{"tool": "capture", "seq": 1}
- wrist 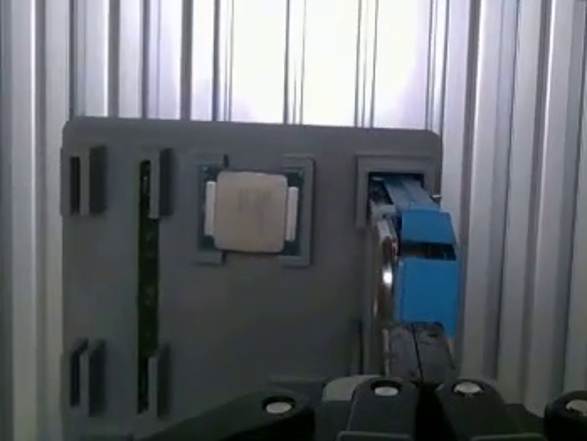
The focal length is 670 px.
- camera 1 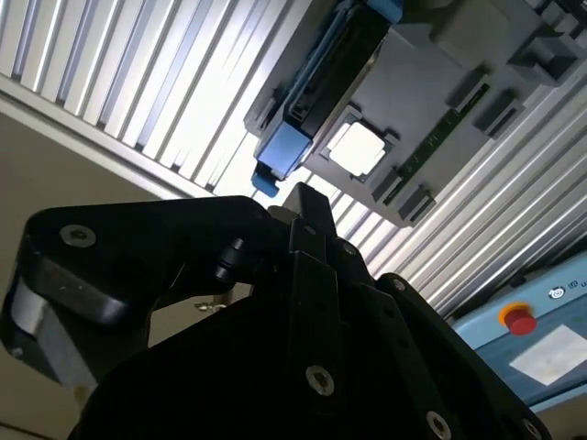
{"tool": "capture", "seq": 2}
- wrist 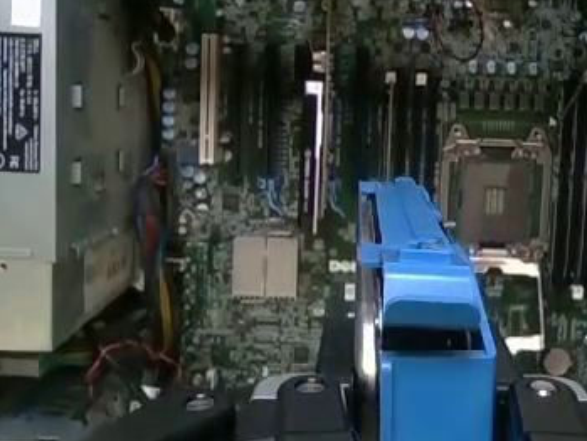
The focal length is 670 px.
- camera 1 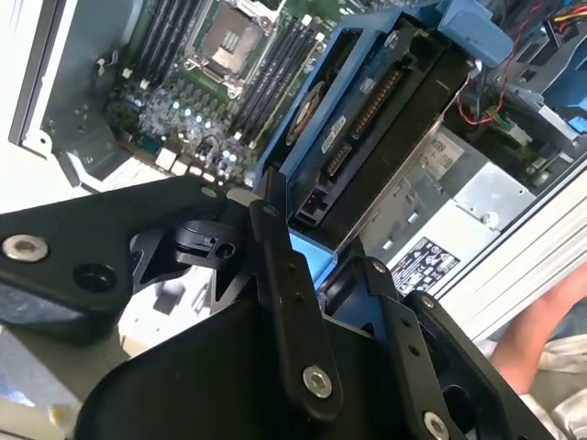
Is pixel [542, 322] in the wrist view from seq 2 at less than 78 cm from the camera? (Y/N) Y.
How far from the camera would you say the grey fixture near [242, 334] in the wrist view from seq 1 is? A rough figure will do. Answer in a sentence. The camera depth at the grey fixture near [242, 334] in the wrist view from seq 1 is 38 cm.
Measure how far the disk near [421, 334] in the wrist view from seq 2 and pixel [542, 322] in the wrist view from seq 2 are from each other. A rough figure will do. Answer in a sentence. The straight-line distance between the disk near [421, 334] in the wrist view from seq 2 and pixel [542, 322] in the wrist view from seq 2 is 37 cm.
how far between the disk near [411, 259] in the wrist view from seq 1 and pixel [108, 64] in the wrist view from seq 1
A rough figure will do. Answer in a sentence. distance from the disk near [411, 259] in the wrist view from seq 1 to pixel [108, 64] in the wrist view from seq 1 is roughly 23 cm
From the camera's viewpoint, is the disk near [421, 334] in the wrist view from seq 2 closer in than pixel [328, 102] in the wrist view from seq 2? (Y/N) Y.
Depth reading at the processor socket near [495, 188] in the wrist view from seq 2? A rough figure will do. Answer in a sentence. From the look of it, the processor socket near [495, 188] in the wrist view from seq 2 is 45 cm from the camera.
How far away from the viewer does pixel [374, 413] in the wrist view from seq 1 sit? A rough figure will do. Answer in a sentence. Pixel [374, 413] in the wrist view from seq 1 lies at roughly 12 cm from the camera.
